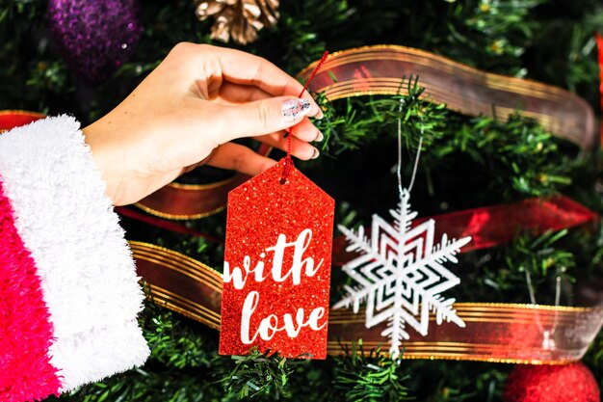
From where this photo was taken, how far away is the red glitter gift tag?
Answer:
51.9 centimeters
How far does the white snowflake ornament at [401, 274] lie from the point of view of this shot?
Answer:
55.1 centimeters
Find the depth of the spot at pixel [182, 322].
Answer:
56.1 centimeters
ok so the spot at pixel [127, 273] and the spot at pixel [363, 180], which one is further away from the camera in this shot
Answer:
The spot at pixel [363, 180]
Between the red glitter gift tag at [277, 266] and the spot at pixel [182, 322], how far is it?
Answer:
8.5 centimeters
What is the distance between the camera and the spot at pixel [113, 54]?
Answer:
59.1 centimeters
